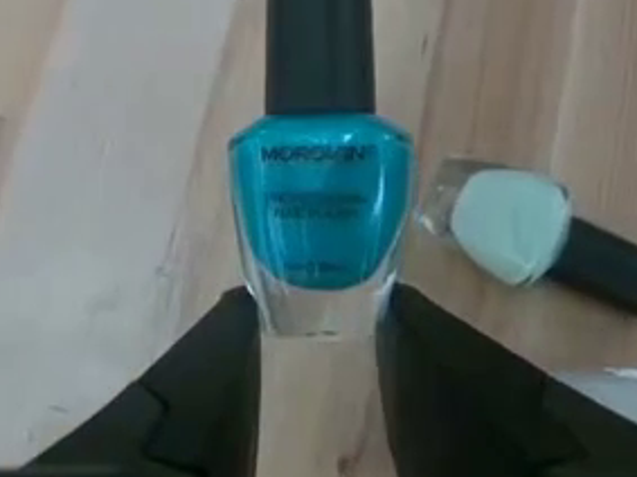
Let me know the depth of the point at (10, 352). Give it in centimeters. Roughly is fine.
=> About 17 centimetres from the camera.
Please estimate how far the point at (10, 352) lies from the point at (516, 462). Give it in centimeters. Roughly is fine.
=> Roughly 14 centimetres in a straight line.
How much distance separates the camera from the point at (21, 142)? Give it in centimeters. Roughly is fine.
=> Roughly 18 centimetres.
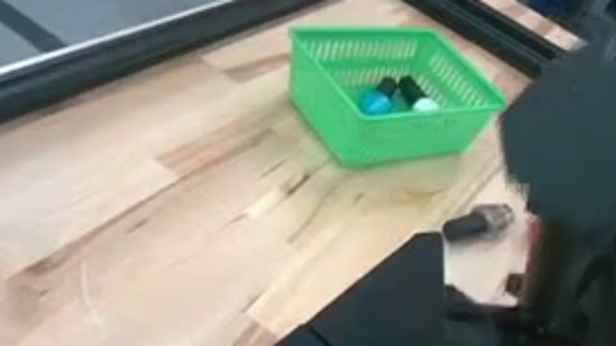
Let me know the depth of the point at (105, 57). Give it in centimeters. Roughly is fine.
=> About 54 centimetres from the camera.
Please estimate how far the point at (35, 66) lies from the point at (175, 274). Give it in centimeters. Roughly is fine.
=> Roughly 18 centimetres in a straight line.
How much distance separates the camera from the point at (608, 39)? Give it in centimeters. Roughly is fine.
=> Roughly 24 centimetres.
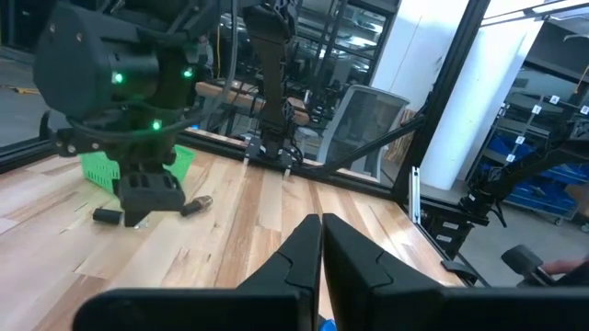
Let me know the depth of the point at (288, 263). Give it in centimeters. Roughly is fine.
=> About 7 centimetres from the camera.
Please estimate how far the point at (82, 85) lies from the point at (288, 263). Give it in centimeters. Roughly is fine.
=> Roughly 23 centimetres in a straight line.
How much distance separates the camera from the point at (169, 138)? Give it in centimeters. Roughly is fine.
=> Roughly 32 centimetres.
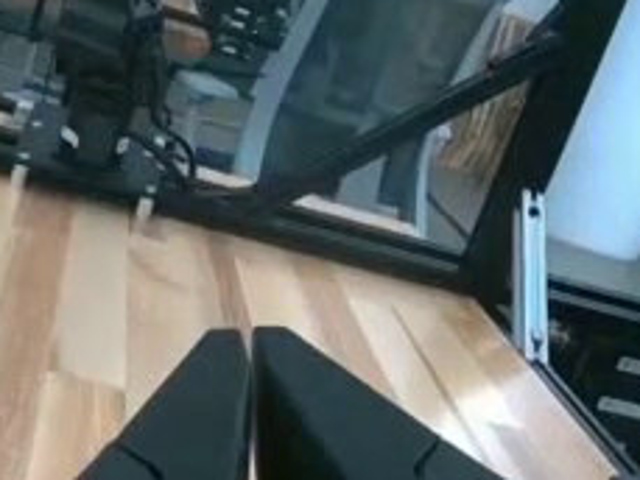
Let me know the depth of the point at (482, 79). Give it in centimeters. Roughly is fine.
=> About 78 centimetres from the camera.
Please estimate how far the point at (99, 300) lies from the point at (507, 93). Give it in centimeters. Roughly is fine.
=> Roughly 45 centimetres in a straight line.
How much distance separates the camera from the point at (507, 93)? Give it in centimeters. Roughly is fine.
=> Roughly 85 centimetres.
